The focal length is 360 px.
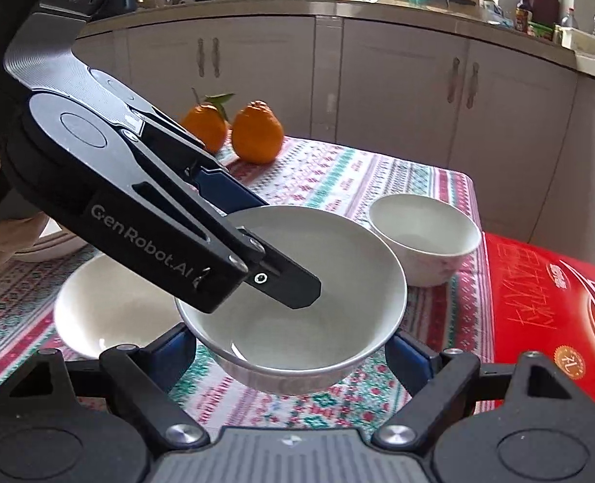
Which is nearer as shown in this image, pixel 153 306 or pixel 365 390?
pixel 365 390

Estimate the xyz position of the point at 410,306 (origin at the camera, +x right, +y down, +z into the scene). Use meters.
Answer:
(0.101, 0.057, 0.307)

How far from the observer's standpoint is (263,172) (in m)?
0.518

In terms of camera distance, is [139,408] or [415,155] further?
[415,155]

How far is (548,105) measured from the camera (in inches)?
33.84

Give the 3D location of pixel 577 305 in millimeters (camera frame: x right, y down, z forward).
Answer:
(318, 72, 314)

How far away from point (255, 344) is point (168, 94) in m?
1.315

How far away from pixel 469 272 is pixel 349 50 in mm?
885

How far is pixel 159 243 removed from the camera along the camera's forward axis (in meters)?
0.092

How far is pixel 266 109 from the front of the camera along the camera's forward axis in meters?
0.500

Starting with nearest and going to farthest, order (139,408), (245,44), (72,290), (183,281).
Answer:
(139,408)
(183,281)
(72,290)
(245,44)

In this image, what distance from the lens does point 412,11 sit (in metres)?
0.836

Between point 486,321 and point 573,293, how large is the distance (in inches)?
6.25

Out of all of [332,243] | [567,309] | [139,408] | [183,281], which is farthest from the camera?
[567,309]

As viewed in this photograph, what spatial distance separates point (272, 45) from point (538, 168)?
95.5 centimetres

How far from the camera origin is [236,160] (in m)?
0.549

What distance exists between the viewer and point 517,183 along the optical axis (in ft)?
3.378

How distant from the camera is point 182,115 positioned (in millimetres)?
1267

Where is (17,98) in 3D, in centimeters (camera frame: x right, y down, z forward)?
(-8.1, -4.2, 7.5)

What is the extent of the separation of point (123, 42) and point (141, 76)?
0.170 metres

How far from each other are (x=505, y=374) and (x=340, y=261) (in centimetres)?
10.8

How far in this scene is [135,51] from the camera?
115.5cm

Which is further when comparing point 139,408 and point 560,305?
point 560,305
